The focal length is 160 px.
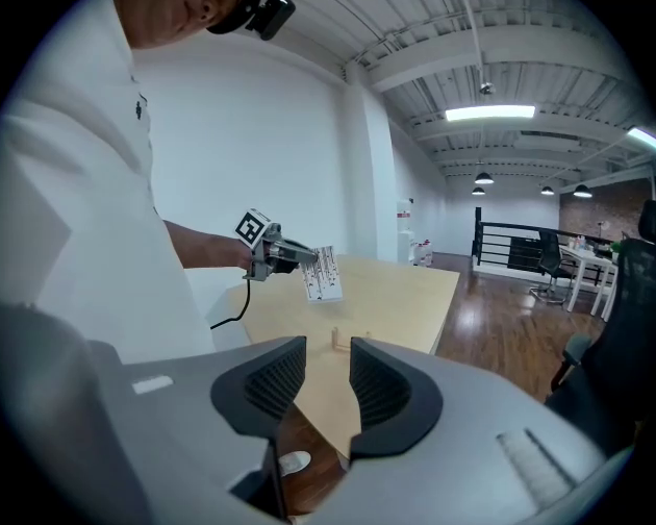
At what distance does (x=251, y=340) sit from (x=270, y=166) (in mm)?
1028

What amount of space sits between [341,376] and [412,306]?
37.7 centimetres

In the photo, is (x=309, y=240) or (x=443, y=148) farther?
(x=443, y=148)

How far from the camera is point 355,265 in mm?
1095

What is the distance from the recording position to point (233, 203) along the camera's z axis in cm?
82.4

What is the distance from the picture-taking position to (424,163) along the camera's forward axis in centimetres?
299.2

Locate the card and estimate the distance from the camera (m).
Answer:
(323,274), 0.360 m

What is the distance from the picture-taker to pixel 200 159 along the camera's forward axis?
0.64 meters

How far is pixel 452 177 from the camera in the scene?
3972 mm

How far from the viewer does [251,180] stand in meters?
0.87

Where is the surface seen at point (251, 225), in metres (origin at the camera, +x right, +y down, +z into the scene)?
(-0.155, -0.075, 0.297)

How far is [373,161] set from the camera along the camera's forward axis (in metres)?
1.28

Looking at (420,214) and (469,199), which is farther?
(469,199)

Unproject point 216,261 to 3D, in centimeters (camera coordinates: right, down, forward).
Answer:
(-26.6, -0.1, 33.0)

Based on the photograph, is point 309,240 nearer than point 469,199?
Yes

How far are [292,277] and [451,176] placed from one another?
19.507 feet

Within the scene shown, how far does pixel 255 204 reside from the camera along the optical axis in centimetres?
91.5

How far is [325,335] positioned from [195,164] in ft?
3.50

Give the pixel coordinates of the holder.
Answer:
[348, 336]
